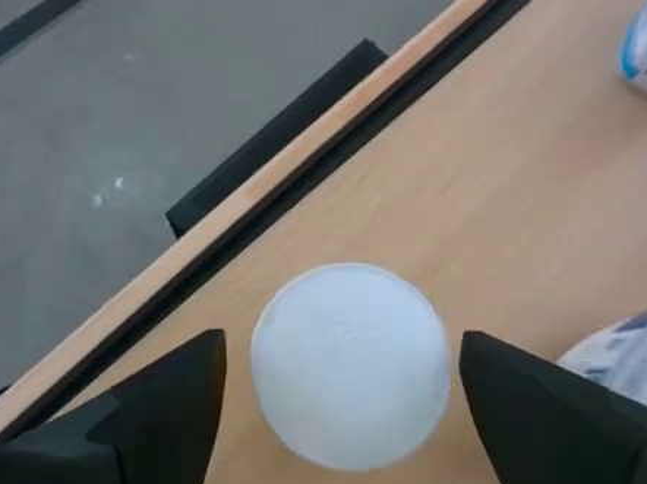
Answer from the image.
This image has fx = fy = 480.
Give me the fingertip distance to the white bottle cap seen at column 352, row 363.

0.6 centimeters

